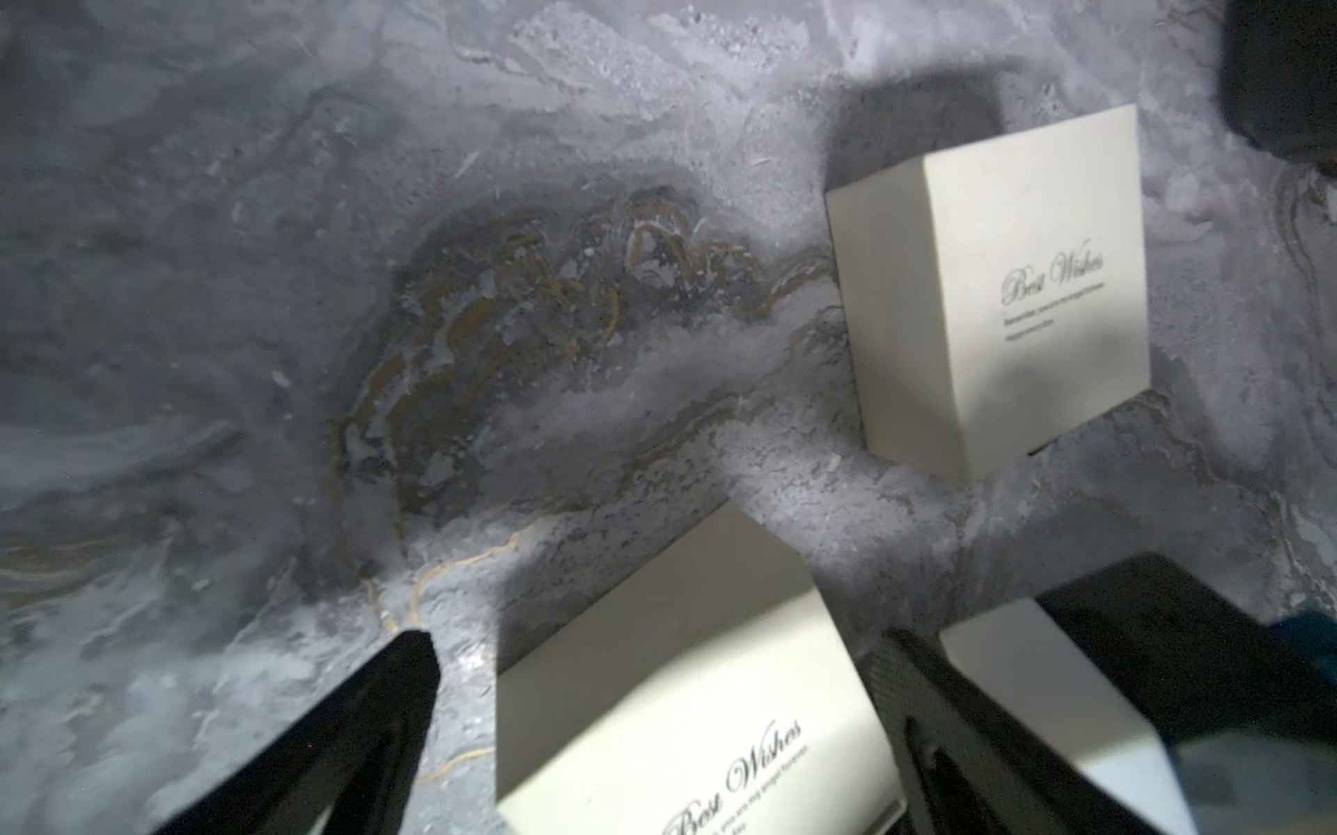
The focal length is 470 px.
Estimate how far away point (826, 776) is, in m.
0.111
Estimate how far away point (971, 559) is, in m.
0.178
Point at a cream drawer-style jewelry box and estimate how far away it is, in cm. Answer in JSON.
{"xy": [991, 262], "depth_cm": 11.8}
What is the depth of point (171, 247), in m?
0.094
